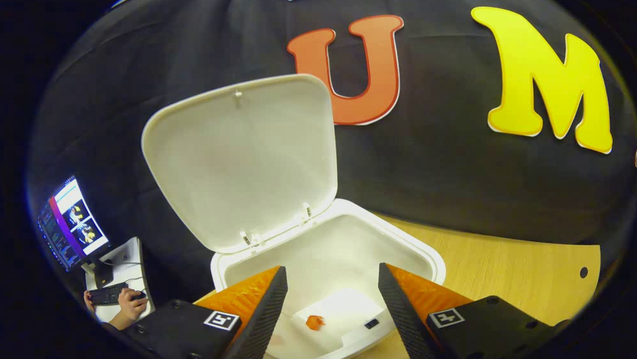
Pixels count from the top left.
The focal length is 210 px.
**Question:** For my depth test, please say which of the spot at pixel 464,108 and the spot at pixel 429,157 is the farther object.
**Answer:** the spot at pixel 429,157

**Question:** What distance is the spot at pixel 164,143 from the camera at?
**Answer:** 5.4 inches

**Question:** How far away does the spot at pixel 476,219 sit from the point where this was shot?
**Answer:** 15.9 inches

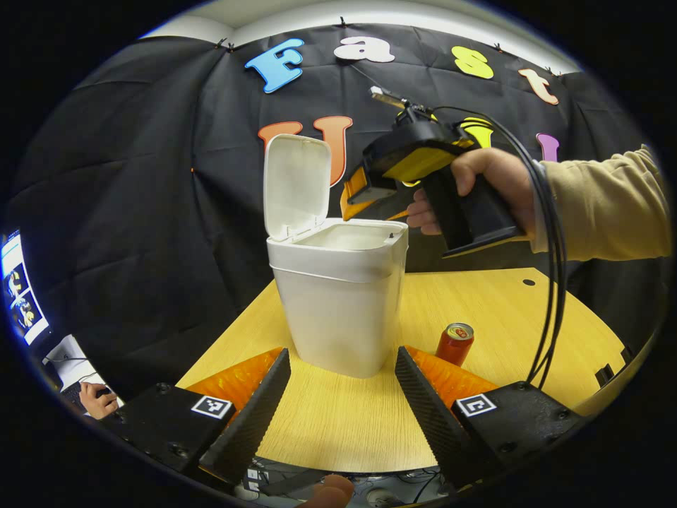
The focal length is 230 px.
**Question:** For my depth test, please say which of the spot at pixel 423,306 and the spot at pixel 201,206 is the farther object.
**Answer:** the spot at pixel 201,206

**Question:** What distance is the spot at pixel 364,418 from the camera at?
**Answer:** 10.4 inches

**Question:** How far away does the spot at pixel 346,364 sit from the point where this was shot?
**Answer:** 14.0 inches

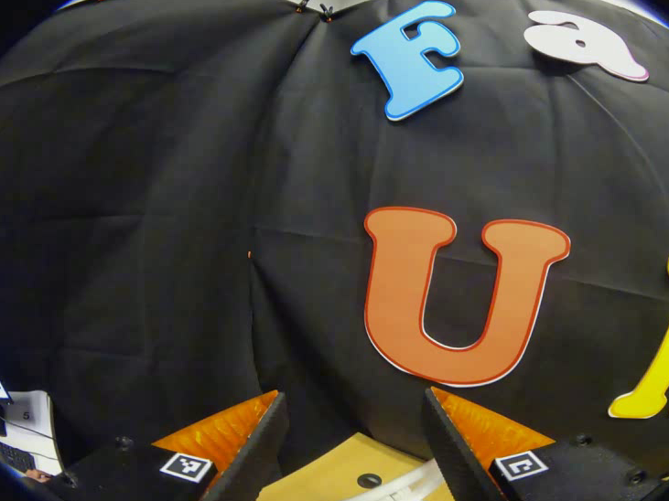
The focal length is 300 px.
**Question:** For my depth test, please say which of the spot at pixel 391,337 and the spot at pixel 196,364 is the farther object.
**Answer:** the spot at pixel 196,364

**Question:** What distance is the spot at pixel 481,91 from the camera at?
**Answer:** 14.5 inches

**Question:** How far away does the spot at pixel 466,438 sit from the point where this was shot?
**Answer:** 3.1 inches

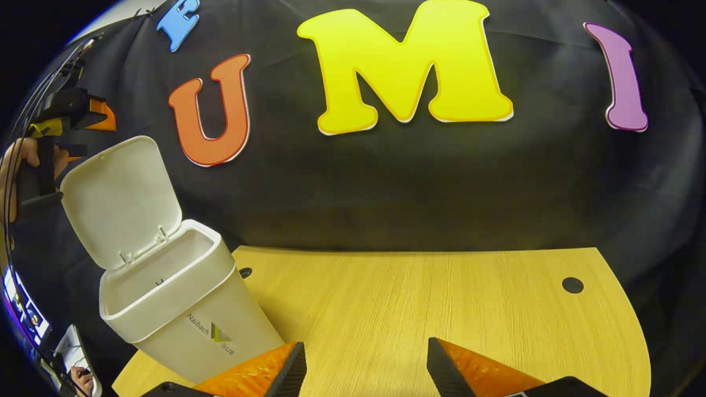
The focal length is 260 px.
**Question:** For my depth test, please say which of the spot at pixel 237,396 and the spot at pixel 223,181 is the farther object.
**Answer:** the spot at pixel 223,181

**Question:** What distance is the spot at pixel 191,200 from the camera at?
**Answer:** 27.7 inches

**Question:** How far away does the spot at pixel 265,204 sit from the point where this was shot?
**Answer:** 24.5 inches

